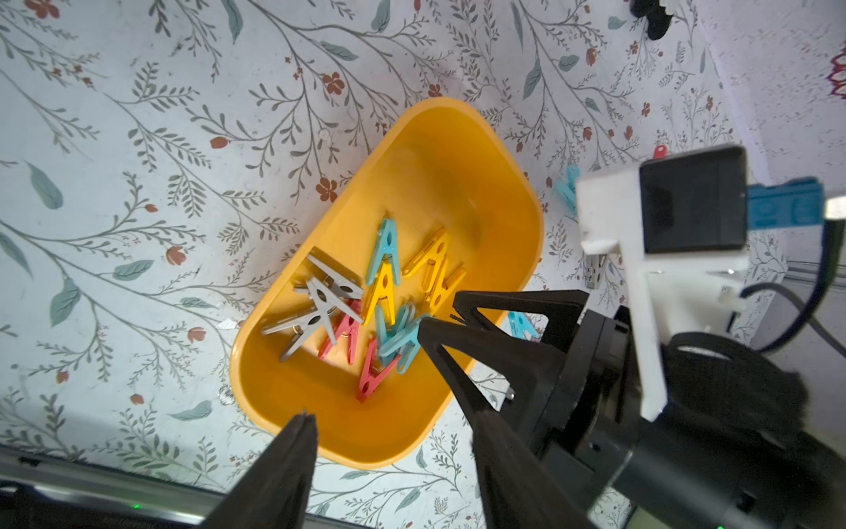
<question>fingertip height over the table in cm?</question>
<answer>16.9 centimetres</answer>
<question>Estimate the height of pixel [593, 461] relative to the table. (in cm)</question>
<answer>18.8 centimetres</answer>
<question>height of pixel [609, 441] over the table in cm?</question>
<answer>19.1 centimetres</answer>
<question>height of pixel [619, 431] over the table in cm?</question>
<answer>19.2 centimetres</answer>
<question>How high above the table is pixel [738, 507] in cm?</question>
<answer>21.6 centimetres</answer>
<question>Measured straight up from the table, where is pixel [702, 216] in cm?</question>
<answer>20.1 centimetres</answer>
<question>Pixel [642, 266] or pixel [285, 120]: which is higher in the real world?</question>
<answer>pixel [642, 266]</answer>
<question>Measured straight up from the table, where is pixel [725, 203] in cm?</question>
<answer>20.3 centimetres</answer>
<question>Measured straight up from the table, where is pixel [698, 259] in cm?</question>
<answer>20.2 centimetres</answer>
